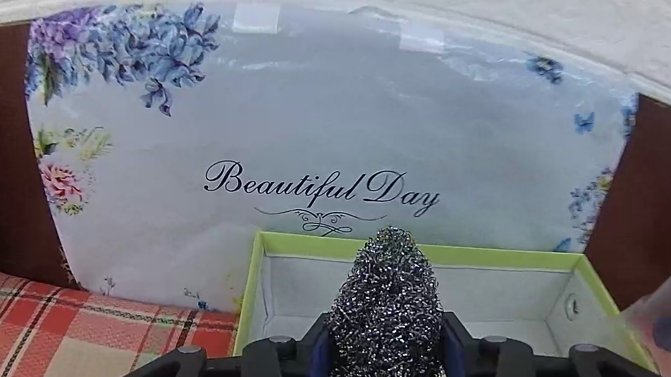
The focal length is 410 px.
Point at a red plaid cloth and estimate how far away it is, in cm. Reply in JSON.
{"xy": [60, 346], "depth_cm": 25.8}
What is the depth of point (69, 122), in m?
0.234
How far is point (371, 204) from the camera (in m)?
0.306
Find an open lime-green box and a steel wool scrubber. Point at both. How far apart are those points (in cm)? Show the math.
Open lime-green box: at (595, 290), depth ≈ 31.8 cm
Steel wool scrubber: at (386, 335), depth ≈ 12.2 cm
Gap across the image ≈ 17.9 cm
Depth gap = 31.8 - 12.2 = 19.6 cm
Distance = √(gap across the image² + depth gap²) = √(17.9² + 19.6²) = 26.5 cm
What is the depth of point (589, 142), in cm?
29.8
